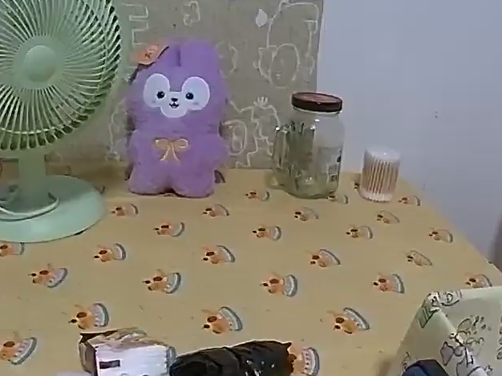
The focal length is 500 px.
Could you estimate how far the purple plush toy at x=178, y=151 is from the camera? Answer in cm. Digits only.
65.5
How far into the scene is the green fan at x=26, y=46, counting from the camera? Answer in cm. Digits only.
42.3
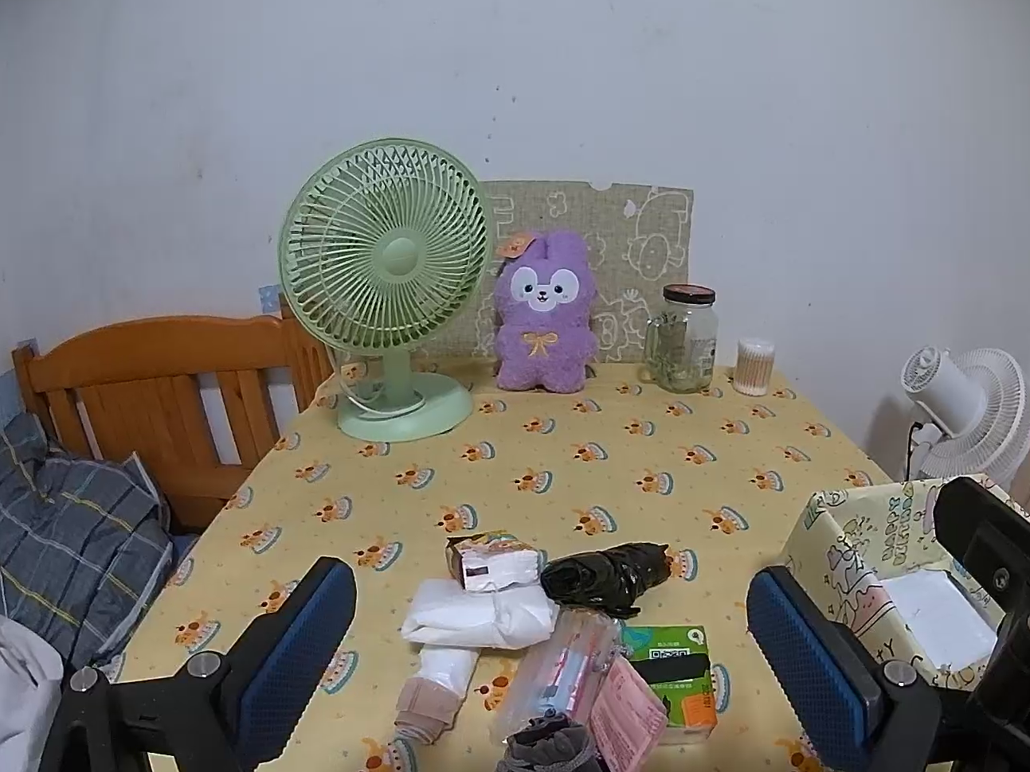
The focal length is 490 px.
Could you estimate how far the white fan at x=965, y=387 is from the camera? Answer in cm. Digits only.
59.3
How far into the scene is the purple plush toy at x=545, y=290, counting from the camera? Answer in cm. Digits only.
62.7
